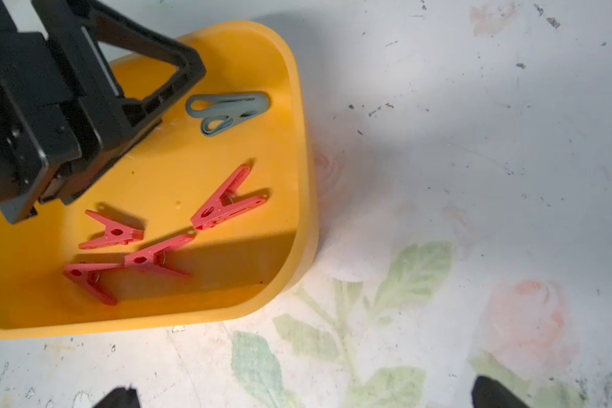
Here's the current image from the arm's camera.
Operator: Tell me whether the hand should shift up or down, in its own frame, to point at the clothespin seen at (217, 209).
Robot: In the tool frame, the vertical direction toward the clothespin seen at (217, 209) is down.
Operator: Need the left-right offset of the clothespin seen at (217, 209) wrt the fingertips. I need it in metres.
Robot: Roughly 0.06 metres left.
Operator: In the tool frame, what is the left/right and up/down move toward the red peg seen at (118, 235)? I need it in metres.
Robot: To center the red peg seen at (118, 235) on the tool axis, the gripper moves 0.15 metres left and 0.06 metres down.
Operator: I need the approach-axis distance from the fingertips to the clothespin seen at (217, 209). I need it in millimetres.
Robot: Approximately 158 millimetres.
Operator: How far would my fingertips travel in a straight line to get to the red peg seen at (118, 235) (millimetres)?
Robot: About 237 millimetres from the red peg seen at (118, 235).
